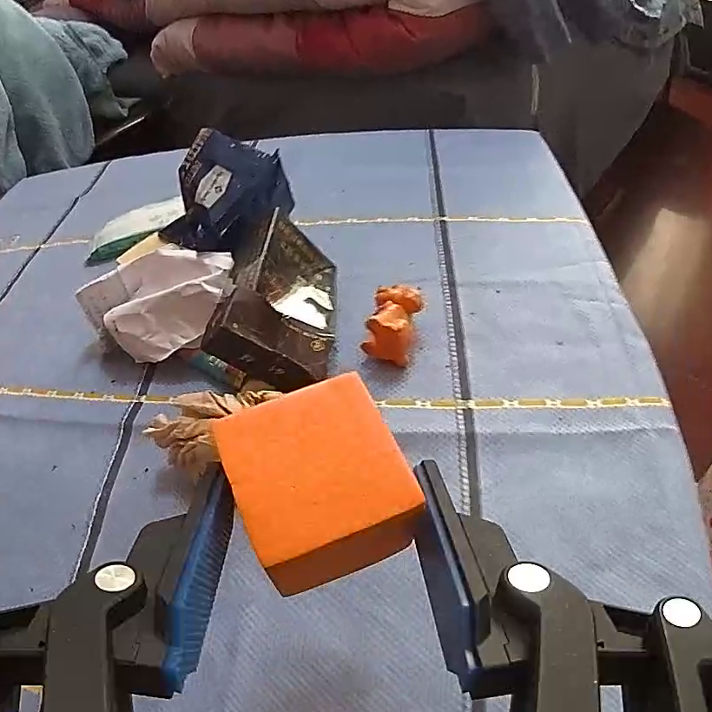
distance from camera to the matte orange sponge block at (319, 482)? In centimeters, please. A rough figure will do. 10 centimeters
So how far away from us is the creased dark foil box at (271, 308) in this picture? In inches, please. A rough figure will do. 10 inches
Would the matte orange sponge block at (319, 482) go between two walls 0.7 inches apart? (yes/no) No
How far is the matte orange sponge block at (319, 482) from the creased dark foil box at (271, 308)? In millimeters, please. 154 millimeters
